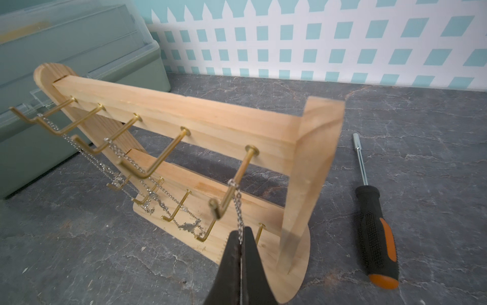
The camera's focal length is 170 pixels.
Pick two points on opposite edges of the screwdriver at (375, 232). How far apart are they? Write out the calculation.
Real size: about 20.1 cm
Edge pixels: (358, 134), (385, 288)
Size in the image = sqrt((385 - 358)^2 + (288 - 134)^2) = 156 px
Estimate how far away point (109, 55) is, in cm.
35.8
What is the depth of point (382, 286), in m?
0.159
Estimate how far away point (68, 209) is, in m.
0.286
